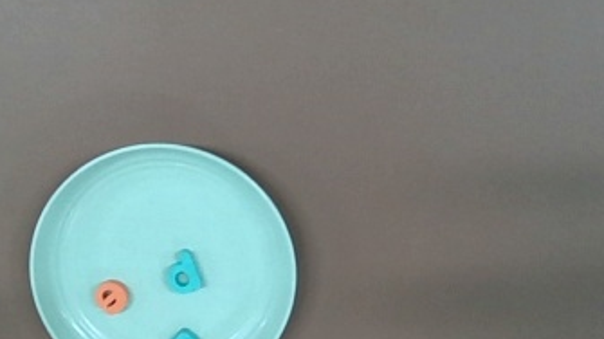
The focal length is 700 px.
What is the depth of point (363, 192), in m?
0.514
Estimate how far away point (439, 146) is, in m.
0.502
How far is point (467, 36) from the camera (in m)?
0.482
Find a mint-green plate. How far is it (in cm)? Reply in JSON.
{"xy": [139, 204], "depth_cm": 52.6}
